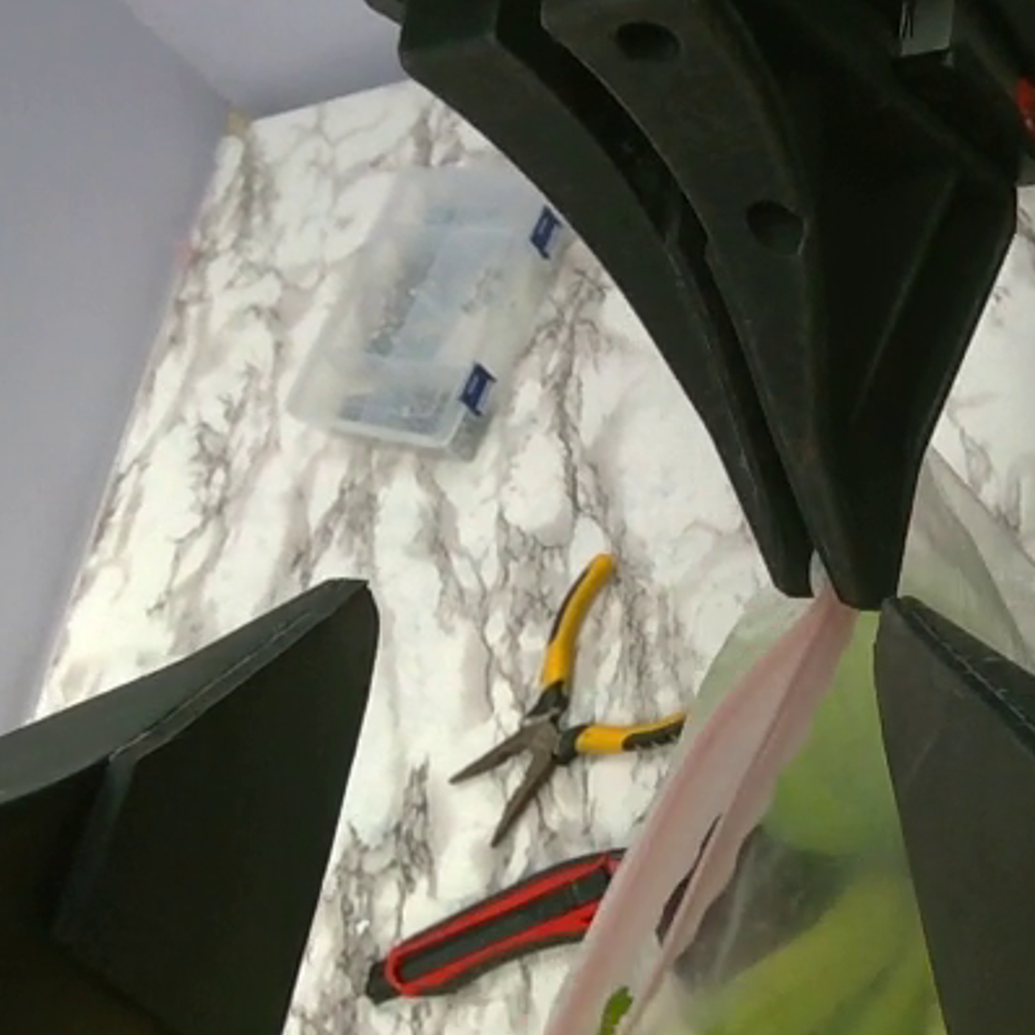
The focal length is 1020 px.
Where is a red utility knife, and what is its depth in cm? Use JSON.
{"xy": [544, 911], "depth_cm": 49.2}
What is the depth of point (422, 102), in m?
0.823
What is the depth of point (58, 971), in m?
0.073
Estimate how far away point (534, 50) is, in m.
0.132
